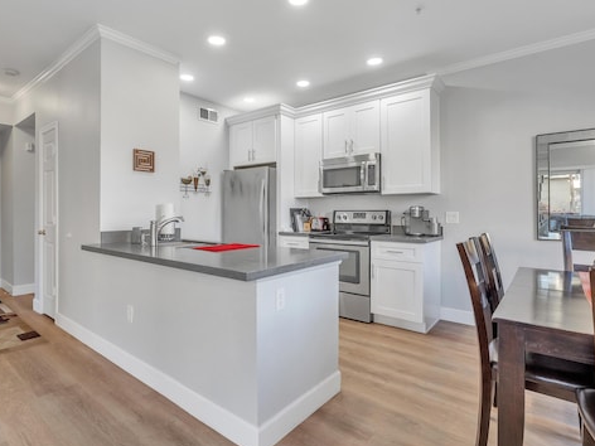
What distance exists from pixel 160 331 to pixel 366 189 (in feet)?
8.51

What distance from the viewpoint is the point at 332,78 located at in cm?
392

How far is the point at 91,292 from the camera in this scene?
2.95m

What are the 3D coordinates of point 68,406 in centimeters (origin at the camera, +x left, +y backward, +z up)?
(137, -209, -109)

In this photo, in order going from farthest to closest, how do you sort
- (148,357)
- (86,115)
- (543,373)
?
(86,115) > (148,357) > (543,373)

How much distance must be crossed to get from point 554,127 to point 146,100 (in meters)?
3.68

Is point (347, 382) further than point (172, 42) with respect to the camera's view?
No

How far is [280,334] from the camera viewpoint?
185 cm

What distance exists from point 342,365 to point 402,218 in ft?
6.39

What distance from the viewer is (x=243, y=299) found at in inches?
68.6

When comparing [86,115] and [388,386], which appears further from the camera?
[86,115]

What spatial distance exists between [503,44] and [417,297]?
8.00 feet

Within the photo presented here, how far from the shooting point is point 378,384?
2.42 m

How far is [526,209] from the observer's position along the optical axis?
132 inches

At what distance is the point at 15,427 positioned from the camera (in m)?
1.88

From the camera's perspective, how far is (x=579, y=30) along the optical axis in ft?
9.74

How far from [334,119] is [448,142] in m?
1.31

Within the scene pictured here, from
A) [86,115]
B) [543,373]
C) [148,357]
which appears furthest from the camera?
[86,115]

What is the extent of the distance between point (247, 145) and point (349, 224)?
1.76 m

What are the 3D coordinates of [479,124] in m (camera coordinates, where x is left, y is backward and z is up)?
(-1.83, -3.58, 1.00)

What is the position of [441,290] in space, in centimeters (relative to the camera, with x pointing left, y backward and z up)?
(-153, -385, -71)

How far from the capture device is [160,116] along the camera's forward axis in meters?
3.24

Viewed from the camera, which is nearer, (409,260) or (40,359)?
(40,359)
